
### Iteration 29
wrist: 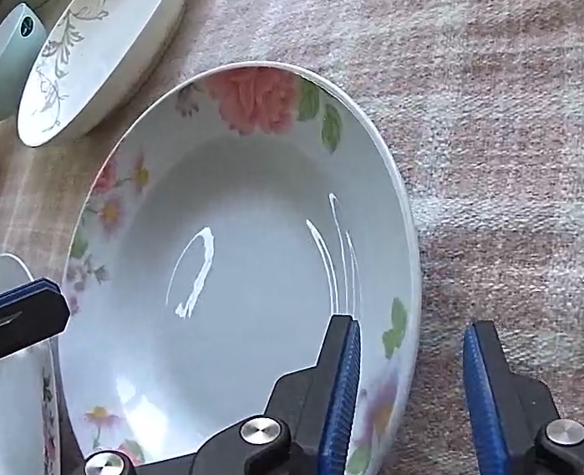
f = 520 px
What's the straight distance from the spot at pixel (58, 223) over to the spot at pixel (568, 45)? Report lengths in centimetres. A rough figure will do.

Close to 30 cm.

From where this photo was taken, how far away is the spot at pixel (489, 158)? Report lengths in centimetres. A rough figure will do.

It's about 16 cm away.

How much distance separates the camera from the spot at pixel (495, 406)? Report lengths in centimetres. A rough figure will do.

It's about 8 cm away.

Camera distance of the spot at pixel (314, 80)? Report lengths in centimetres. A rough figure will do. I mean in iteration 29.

Estimated at 16 cm.

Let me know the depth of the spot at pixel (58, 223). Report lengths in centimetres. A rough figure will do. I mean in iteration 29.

The spot at pixel (58, 223) sits about 31 cm away.


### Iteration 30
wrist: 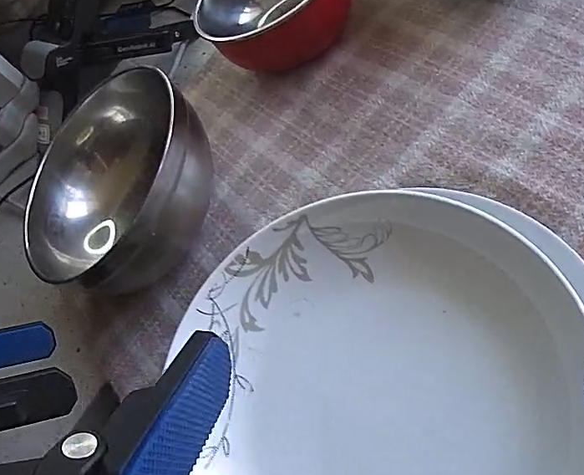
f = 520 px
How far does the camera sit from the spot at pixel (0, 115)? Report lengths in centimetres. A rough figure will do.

53 cm.

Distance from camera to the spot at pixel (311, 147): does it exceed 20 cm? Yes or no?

Yes.


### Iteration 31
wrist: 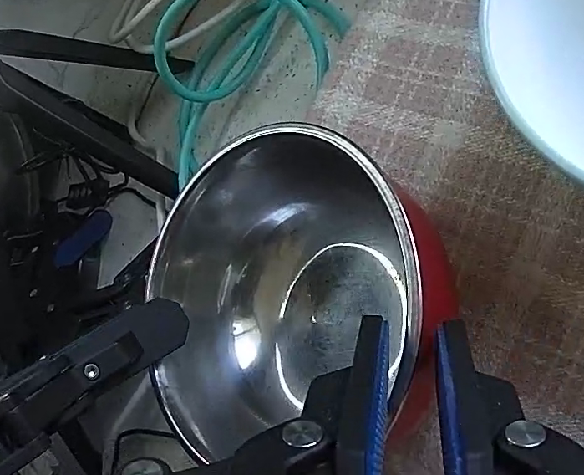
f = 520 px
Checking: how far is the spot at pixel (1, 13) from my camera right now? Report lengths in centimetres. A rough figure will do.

That's 31 cm.

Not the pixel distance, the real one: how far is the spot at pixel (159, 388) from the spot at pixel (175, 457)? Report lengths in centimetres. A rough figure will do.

Estimated: 16 cm.

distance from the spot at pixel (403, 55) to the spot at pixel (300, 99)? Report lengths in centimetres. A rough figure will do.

My estimate is 10 cm.

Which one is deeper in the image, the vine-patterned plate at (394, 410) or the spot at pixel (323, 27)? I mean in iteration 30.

The spot at pixel (323, 27) is the more distant one.

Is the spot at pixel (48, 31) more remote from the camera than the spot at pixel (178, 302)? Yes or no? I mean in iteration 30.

Yes.

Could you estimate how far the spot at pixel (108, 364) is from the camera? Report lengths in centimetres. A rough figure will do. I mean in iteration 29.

Somewhere near 21 cm.

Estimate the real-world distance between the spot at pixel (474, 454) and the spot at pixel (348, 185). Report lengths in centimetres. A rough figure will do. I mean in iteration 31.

That's roughly 11 cm.

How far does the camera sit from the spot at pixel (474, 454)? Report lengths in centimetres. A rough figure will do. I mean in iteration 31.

It's about 7 cm away.

